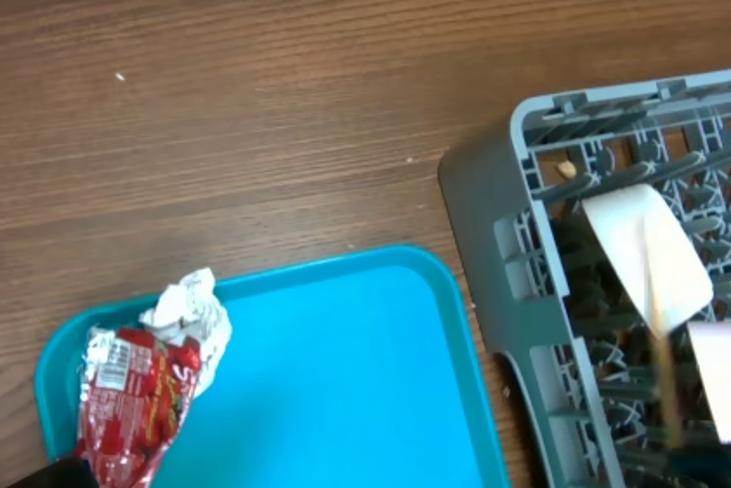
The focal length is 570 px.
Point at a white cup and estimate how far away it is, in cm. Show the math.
Location: (645, 245)
Edge pixels: (615, 191), (687, 318)
Apparent size = sqrt((687 - 615)**2 + (318 - 191)**2) = 146 px
Actual size ~ 10.7 cm
Depth = focal length * actual size / apparent size = 570 * 10.7 / 146 = 41.8 cm
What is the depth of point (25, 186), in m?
0.381
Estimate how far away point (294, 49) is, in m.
0.455
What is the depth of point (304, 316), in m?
0.423
